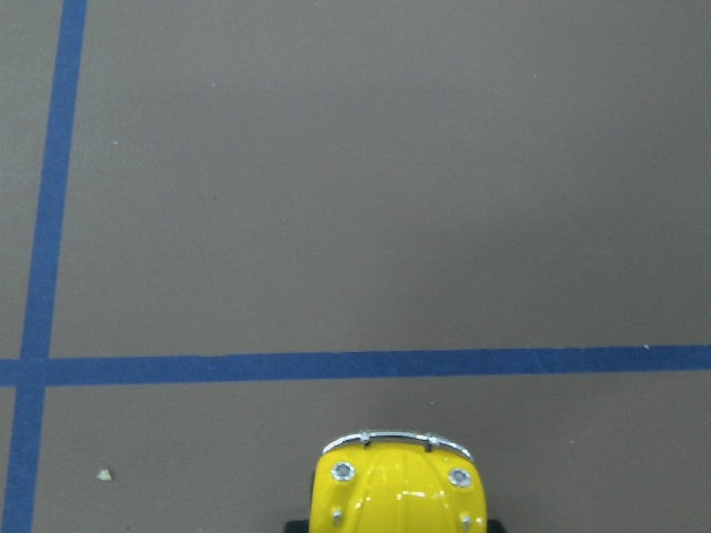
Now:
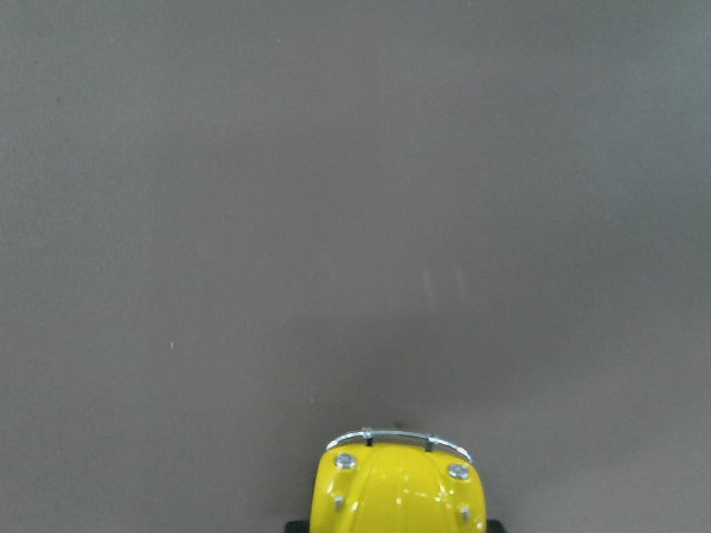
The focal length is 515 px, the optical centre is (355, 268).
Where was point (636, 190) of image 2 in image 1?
out of view
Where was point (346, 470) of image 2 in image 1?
moved
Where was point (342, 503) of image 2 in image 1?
moved
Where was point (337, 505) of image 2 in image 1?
moved
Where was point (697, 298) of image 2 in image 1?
out of view
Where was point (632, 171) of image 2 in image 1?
out of view
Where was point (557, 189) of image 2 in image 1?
out of view
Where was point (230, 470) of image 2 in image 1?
out of view
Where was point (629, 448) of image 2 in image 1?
out of view
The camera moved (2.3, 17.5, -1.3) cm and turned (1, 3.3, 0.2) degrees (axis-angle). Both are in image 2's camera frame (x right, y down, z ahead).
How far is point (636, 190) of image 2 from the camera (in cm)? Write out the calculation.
In image 1: out of view, so can't triangulate
Depth by eye ≈ 20.5 cm
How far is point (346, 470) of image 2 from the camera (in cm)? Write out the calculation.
In image 1: it moved, so can't triangulate
Depth by eye ≈ 13.4 cm
